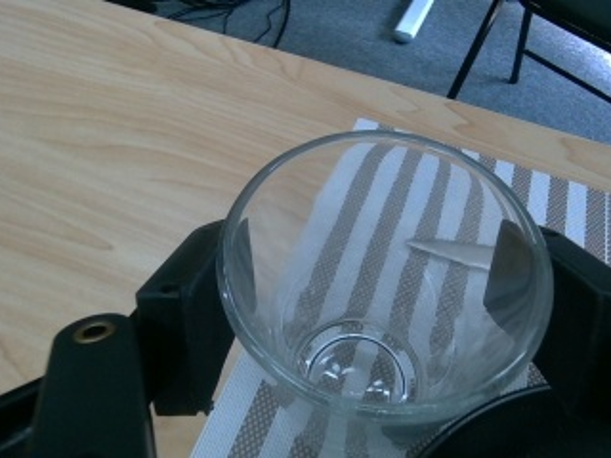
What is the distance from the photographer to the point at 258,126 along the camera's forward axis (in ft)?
0.90

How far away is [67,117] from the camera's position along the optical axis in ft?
0.91

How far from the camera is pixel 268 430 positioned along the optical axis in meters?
0.17

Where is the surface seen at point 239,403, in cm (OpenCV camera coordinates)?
(-2.8, 7.5, 18.0)

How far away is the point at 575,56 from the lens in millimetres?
1331

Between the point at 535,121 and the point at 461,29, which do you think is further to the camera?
the point at 461,29

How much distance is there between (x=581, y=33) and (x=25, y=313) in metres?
0.91

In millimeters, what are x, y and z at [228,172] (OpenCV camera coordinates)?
(-46, -34, 252)

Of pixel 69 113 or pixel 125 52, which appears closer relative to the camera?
pixel 69 113

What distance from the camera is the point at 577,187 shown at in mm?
245

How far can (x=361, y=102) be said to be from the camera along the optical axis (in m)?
0.29

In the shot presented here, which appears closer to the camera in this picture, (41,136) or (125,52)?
(41,136)

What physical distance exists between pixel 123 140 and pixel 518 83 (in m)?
1.33

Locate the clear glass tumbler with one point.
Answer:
[384,277]

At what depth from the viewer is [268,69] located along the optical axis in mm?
305

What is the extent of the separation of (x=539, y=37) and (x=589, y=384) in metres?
1.67

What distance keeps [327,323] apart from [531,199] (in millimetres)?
157

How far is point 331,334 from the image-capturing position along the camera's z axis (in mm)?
169
